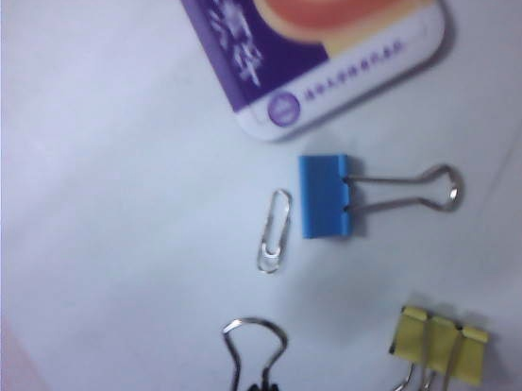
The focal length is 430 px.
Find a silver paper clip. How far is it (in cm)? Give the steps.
Location: (273, 231)
Edge pixels: (265, 272), (285, 190)
Size in the image = sqrt((285 - 265)**2 + (272 - 190)**2) = 84 px
True size ~ 2.9 cm
Distance = focal length * true size / size in the image = 430 * 2.9 / 84 = 14.8 cm
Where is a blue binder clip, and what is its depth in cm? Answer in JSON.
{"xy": [327, 195], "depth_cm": 13.2}
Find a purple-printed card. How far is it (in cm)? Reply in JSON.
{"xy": [321, 54], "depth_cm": 13.2}
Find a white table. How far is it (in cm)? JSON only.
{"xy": [114, 281], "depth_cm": 15.8}
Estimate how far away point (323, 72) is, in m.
0.132
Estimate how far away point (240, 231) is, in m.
0.146
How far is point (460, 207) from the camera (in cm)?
13.1
